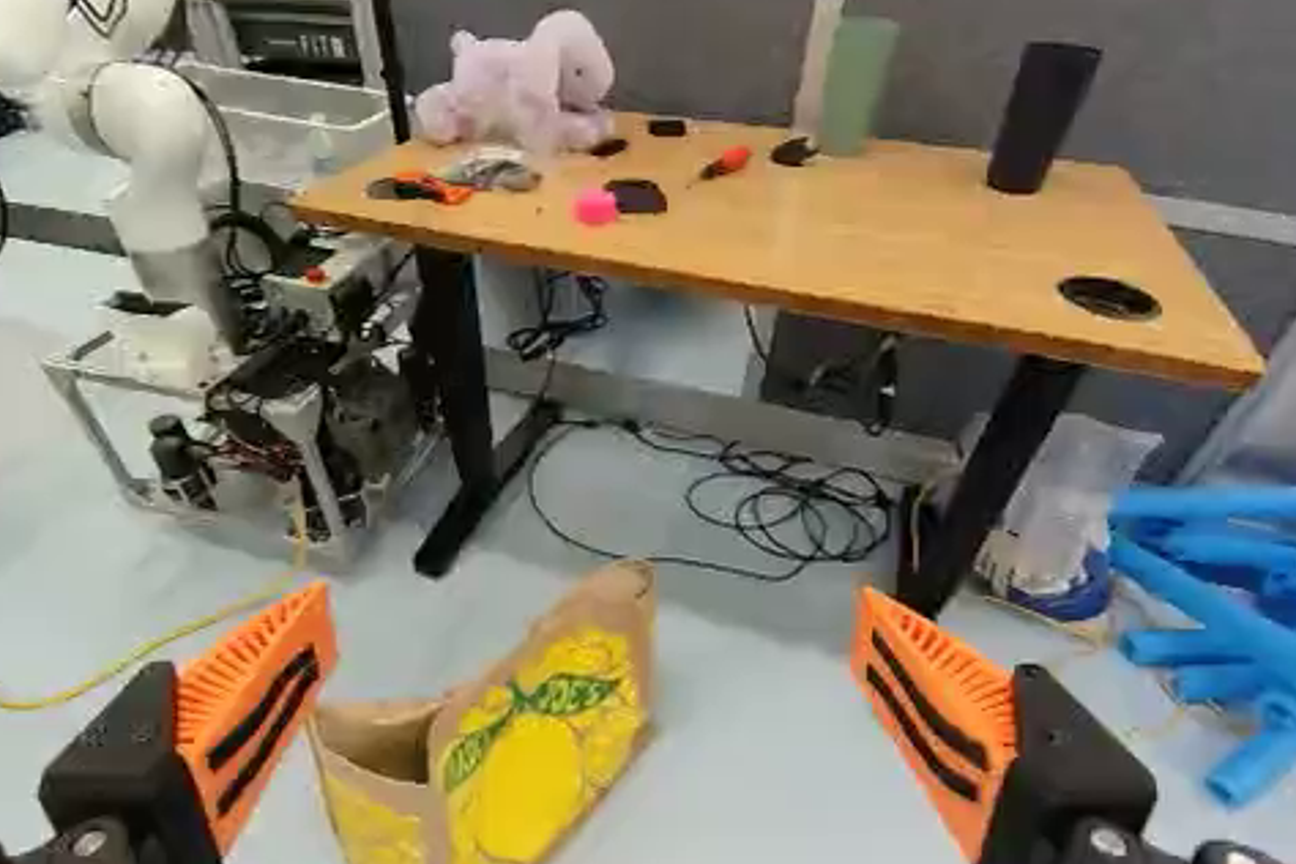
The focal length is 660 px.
(1) What's the spatial distance between the yellow-and-brown printed bag and the black cylinder at pixel (1037, 116)? (Unit: inches) Return JSON.
Solution: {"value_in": 42.3}
(2) What's the spatial distance between the pink plush toy and the green cylinder at pixel (857, 80)? (Unit: inches) Return JSON.
Solution: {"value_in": 18.7}
(3) How wide is the black cylinder at pixel (1037, 116), for grasping purposes? (Unit: inches) Return JSON.
Solution: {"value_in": 3.1}
